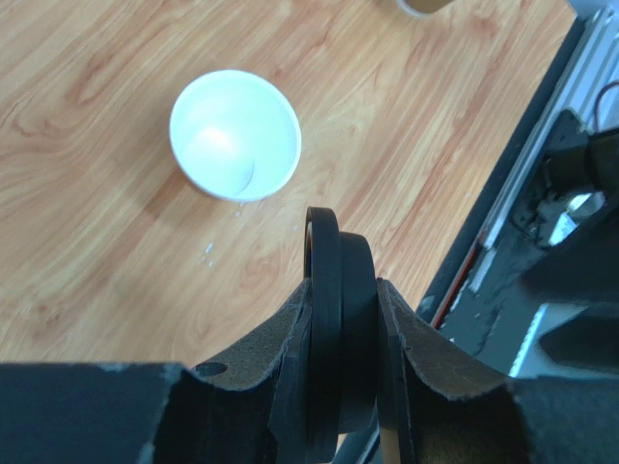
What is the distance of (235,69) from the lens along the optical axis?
386 mm

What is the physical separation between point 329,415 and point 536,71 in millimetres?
583

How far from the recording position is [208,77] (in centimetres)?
28.4

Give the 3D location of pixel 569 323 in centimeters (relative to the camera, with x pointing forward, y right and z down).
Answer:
(17.0, 11.2, 4.0)

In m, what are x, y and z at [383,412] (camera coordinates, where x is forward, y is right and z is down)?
(0.109, 0.020, 0.048)

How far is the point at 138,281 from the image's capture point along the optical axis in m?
0.346

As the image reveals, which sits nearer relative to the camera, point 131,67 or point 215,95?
point 215,95

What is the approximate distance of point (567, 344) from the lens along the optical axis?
0.165 meters

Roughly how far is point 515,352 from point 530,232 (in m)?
0.149

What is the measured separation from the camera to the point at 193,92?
28.6 cm

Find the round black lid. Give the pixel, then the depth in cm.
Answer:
(340,290), 12.1 cm

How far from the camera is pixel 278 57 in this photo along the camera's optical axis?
402 mm

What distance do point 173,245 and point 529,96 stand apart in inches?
18.86

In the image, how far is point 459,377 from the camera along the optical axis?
0.064m

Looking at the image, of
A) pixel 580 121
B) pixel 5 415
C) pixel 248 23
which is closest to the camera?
pixel 5 415

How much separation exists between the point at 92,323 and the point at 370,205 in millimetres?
266

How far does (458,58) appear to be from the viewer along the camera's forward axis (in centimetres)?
48.7

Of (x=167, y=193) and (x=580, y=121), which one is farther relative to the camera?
(x=580, y=121)
